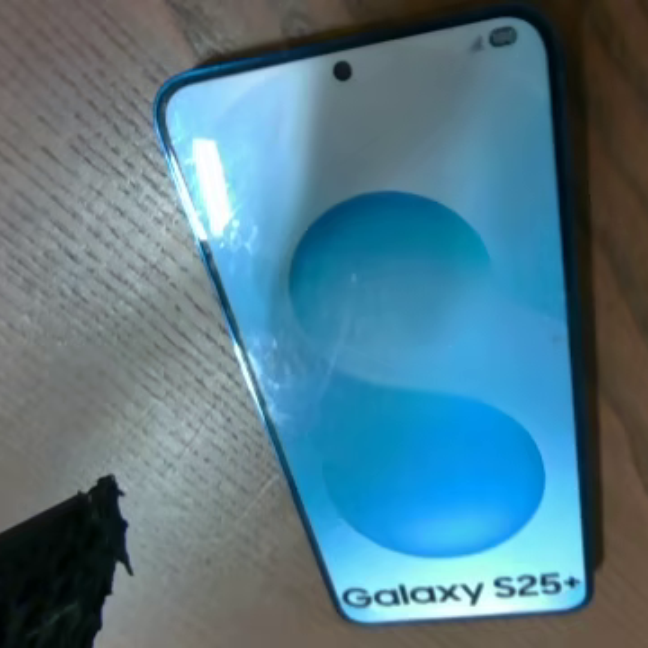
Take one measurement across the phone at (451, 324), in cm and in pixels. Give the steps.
Actual size ≈ 7.6 cm
Edges: (243, 367), (575, 300)
Apparent size = √((575 − 243)² + (367 − 300)²) = 339 px
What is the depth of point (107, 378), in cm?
14.8
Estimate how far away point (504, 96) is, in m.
0.107
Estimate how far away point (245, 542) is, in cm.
17.4
